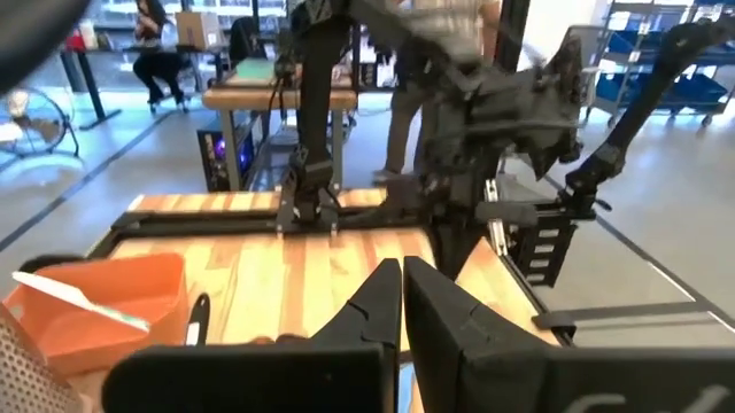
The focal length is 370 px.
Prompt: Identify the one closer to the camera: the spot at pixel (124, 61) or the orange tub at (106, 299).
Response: The orange tub at (106, 299).

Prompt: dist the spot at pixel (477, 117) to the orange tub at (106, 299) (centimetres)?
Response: About 58.2 cm, straight-line.

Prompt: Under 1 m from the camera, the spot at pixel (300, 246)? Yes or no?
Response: Yes

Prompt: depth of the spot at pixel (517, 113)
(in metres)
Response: It's 0.343 m away.

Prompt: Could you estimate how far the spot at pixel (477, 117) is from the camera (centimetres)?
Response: Its depth is about 37.3 cm.

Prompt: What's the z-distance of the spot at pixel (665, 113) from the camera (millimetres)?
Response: Looks like 4438 mm.

